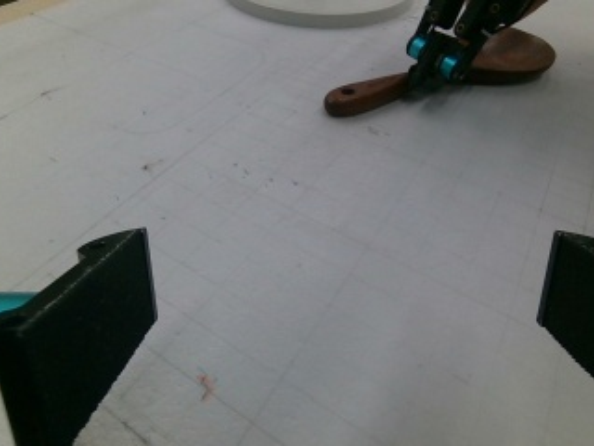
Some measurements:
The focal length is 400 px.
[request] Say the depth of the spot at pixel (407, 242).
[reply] about 20.9 centimeters
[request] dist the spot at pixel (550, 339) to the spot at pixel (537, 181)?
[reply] about 11.4 centimeters
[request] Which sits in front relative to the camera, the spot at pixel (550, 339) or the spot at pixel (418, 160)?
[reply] the spot at pixel (550, 339)
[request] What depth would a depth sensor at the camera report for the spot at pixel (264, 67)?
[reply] about 32.5 centimeters
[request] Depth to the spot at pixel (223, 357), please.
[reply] about 16.2 centimeters
